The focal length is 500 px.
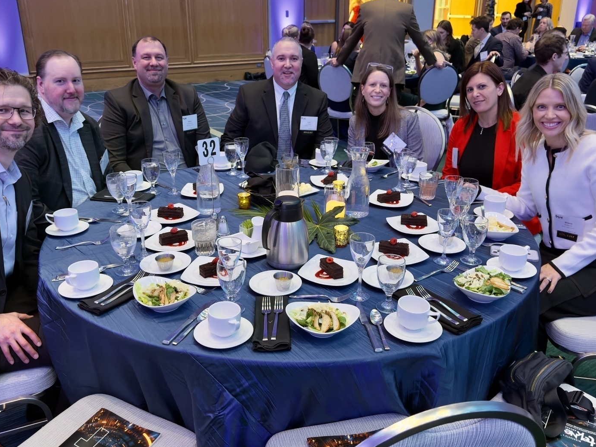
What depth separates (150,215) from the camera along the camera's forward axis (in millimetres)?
2198

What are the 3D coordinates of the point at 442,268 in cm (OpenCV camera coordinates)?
(51, 16, 179)

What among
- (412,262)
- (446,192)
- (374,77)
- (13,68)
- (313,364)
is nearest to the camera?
(313,364)

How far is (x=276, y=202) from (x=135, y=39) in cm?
908

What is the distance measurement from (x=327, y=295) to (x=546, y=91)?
1448 millimetres

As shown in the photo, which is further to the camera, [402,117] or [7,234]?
[402,117]

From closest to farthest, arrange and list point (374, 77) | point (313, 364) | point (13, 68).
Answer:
point (313, 364) → point (374, 77) → point (13, 68)

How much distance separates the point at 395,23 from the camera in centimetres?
586

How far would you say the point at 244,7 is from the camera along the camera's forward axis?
10547 millimetres

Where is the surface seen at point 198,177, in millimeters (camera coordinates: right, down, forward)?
(-445, -209, 2256)

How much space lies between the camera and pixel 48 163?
2618 millimetres

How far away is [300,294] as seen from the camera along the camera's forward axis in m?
1.61

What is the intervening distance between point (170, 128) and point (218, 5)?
305 inches

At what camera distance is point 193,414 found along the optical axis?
1393 mm

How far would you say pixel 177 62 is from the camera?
10.2 m

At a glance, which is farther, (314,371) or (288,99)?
(288,99)

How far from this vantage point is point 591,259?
6.81 ft

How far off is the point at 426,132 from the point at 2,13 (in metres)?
8.01

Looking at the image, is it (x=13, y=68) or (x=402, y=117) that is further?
(x=13, y=68)

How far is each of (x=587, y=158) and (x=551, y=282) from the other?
55 centimetres

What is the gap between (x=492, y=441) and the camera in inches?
36.6

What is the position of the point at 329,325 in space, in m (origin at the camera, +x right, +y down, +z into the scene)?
(0.09, 0.29, 1.42)

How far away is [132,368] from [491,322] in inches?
41.4
